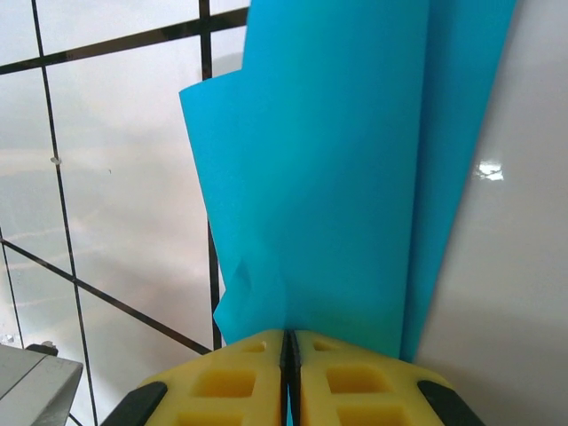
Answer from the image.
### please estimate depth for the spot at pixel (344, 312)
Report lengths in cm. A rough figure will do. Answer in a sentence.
From where the picture was taken, the spot at pixel (344, 312) is about 8 centimeters away.

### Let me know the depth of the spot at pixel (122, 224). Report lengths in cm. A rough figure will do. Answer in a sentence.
The distance between the lens and the spot at pixel (122, 224) is 13 centimeters.

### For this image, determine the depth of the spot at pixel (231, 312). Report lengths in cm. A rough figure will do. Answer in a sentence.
Measured from the camera, the spot at pixel (231, 312) is 10 centimeters away.

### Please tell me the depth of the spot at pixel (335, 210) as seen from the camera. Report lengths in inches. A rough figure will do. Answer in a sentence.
Relative to the camera, the spot at pixel (335, 210) sits at a depth of 3 inches.

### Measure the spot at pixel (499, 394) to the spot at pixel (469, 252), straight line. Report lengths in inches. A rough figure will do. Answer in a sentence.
The distance separating the spot at pixel (499, 394) and the spot at pixel (469, 252) is roughly 1 inch.

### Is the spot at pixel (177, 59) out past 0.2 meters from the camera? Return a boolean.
False

